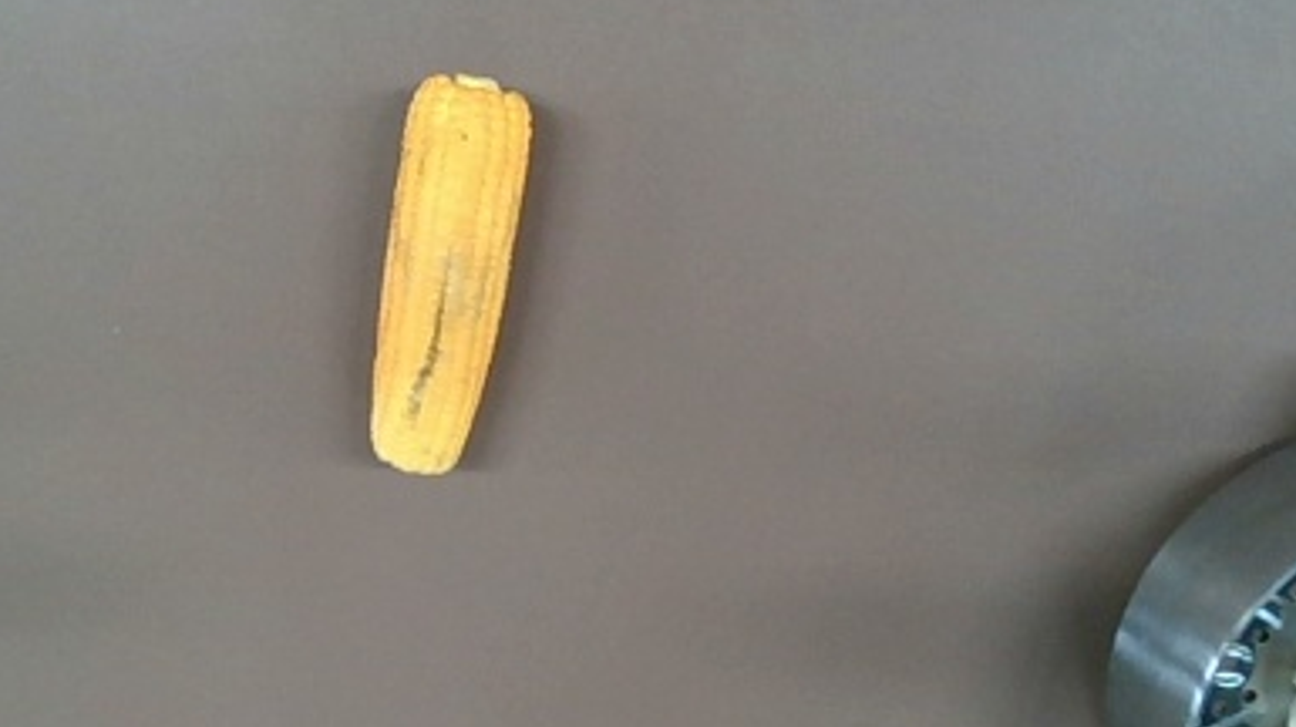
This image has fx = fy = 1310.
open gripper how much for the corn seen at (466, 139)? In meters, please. I'd estimate 0.048 meters.
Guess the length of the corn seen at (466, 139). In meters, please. Around 0.155 meters, longest side.
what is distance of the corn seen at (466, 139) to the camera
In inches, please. Estimated at 18.9 inches.
